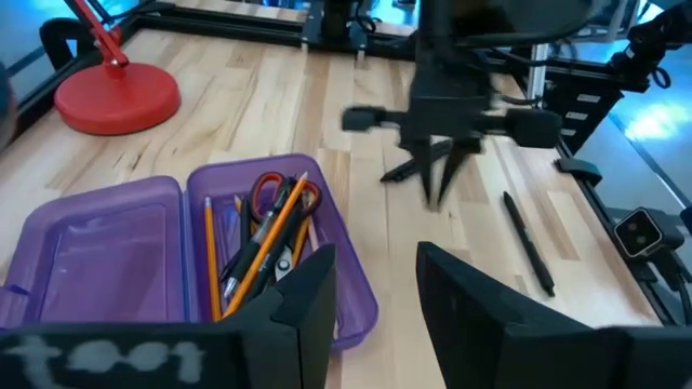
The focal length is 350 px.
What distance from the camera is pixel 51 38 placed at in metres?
0.548

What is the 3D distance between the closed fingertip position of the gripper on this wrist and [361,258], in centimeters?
25.4

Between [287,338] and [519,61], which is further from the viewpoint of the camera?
[519,61]

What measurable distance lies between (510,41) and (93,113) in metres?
0.467

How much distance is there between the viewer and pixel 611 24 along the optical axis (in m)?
2.265

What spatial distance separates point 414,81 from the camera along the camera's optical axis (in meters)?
0.275

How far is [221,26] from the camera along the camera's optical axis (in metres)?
0.669

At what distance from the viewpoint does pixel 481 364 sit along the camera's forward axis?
0.067 metres

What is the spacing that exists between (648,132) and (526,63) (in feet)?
8.210

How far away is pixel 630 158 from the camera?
2.188 m

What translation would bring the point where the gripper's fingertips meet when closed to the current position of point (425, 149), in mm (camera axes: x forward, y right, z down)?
(195, 57, -61)

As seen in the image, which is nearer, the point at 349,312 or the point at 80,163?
the point at 349,312

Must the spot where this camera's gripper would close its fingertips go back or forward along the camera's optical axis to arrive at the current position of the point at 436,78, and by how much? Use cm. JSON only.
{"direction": "forward", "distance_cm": 16.2}

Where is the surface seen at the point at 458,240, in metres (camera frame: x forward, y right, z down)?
(0.392, 0.124, 0.048)

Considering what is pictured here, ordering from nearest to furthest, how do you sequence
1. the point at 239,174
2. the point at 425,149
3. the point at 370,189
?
1. the point at 425,149
2. the point at 239,174
3. the point at 370,189

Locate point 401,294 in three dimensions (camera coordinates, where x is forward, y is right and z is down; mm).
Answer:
(337, 51, 93)

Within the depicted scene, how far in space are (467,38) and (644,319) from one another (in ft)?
1.093

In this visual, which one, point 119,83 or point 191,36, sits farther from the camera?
point 191,36

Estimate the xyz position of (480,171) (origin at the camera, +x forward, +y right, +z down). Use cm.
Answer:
(48.1, 18.2, -3.7)

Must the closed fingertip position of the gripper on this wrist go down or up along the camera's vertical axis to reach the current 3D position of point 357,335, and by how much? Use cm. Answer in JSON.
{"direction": "down", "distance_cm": 8.5}

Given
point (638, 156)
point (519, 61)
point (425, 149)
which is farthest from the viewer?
point (638, 156)

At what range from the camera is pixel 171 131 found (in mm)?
461

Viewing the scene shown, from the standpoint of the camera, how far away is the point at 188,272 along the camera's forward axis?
292 mm

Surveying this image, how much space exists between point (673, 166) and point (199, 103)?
2.803m

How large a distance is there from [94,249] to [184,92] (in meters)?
0.288

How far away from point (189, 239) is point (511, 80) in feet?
2.166

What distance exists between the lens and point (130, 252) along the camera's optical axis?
329 mm
